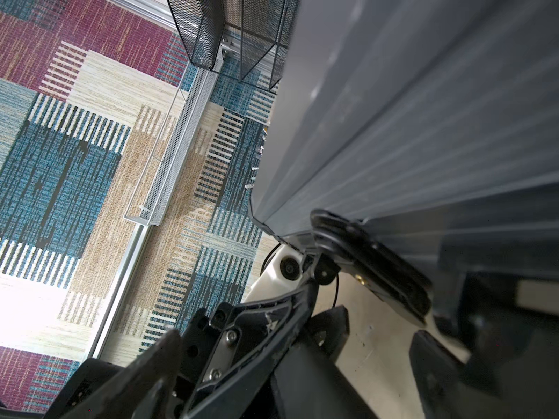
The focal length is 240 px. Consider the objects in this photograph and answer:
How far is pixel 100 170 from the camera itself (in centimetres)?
62.6

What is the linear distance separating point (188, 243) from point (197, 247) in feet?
0.086

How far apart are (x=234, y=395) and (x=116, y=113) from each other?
72.7cm

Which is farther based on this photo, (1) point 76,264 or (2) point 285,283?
(1) point 76,264

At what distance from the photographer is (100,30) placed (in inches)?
25.36

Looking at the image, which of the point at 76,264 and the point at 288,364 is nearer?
the point at 288,364

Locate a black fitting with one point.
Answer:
(371,267)

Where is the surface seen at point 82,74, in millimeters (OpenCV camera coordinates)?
(-492, -317, 632)

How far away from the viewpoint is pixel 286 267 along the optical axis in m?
0.216

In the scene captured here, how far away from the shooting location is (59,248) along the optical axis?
60.4 cm

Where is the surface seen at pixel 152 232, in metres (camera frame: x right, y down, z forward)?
(-0.324, 0.056, 0.638)

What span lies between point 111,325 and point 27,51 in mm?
650

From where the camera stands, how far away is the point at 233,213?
669 mm

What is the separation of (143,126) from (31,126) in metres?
0.238

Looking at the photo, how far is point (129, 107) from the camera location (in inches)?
25.35

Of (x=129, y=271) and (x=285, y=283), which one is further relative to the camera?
(x=129, y=271)

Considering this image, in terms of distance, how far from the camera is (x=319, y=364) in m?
0.090

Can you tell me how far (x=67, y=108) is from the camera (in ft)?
2.045
